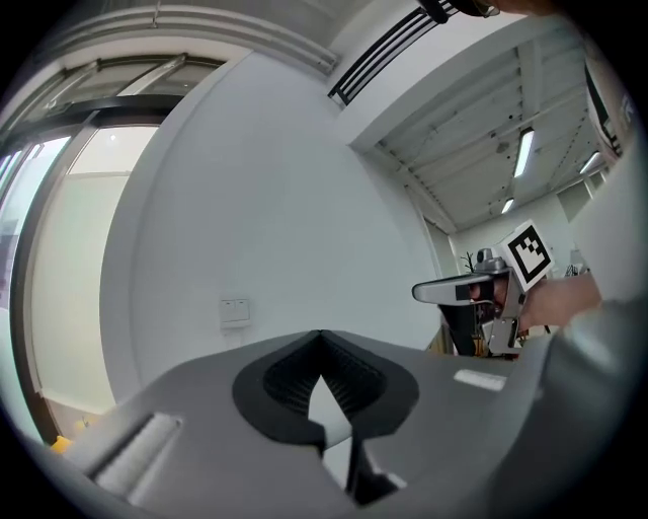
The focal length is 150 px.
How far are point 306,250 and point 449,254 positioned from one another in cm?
428.7

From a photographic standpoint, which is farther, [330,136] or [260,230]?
[330,136]

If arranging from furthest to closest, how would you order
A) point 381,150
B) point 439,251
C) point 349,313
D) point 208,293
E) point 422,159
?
point 439,251, point 422,159, point 381,150, point 349,313, point 208,293

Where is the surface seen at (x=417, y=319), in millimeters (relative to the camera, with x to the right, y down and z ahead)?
(659, 437, 924)

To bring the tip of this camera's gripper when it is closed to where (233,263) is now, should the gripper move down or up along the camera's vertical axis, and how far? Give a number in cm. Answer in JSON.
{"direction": "up", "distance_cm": 3.7}

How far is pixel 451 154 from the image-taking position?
1.483 meters

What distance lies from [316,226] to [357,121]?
1139 mm

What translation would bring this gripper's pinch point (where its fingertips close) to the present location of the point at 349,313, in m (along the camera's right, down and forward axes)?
(0.100, 0.175, 0.481)

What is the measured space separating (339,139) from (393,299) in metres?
1.274

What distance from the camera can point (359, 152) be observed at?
121.2 centimetres

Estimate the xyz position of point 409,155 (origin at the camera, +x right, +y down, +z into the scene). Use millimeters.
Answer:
(1069, -1258, 1538)

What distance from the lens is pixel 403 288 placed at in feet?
3.003

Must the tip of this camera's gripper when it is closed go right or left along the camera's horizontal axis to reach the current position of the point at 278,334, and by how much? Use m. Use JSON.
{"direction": "left", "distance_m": 0.138}

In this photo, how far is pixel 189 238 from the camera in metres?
0.342

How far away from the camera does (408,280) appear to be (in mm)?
992

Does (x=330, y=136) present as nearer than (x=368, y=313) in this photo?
No

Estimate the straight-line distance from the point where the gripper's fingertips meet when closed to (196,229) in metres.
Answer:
0.463

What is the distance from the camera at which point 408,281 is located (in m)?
0.987

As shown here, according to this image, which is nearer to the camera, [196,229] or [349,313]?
[196,229]

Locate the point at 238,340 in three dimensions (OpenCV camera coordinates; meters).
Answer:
(-0.225, 0.220, 0.347)

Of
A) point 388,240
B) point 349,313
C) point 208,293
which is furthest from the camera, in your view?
point 388,240

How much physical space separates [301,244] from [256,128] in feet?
2.154

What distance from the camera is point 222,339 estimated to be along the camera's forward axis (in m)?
0.324

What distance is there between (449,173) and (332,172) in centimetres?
235.9

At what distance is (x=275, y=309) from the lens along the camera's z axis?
1.423ft

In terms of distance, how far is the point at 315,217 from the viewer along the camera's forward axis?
0.640m

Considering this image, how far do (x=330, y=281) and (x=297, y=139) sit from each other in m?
0.815
